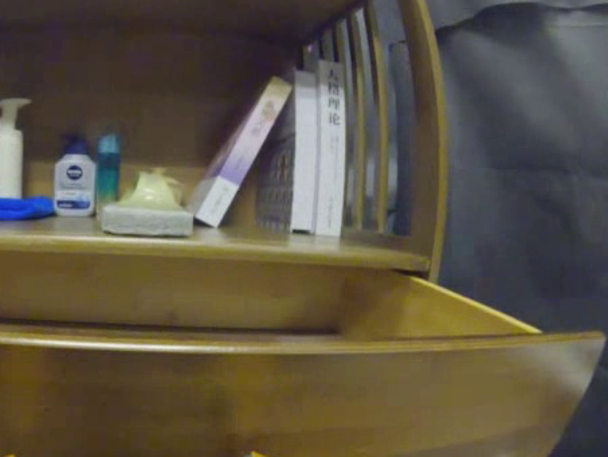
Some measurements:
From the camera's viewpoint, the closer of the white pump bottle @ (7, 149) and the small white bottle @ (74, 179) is the white pump bottle.
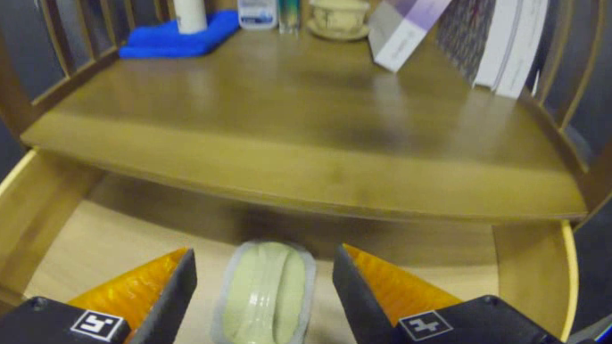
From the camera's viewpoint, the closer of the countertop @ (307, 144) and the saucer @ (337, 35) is the countertop.
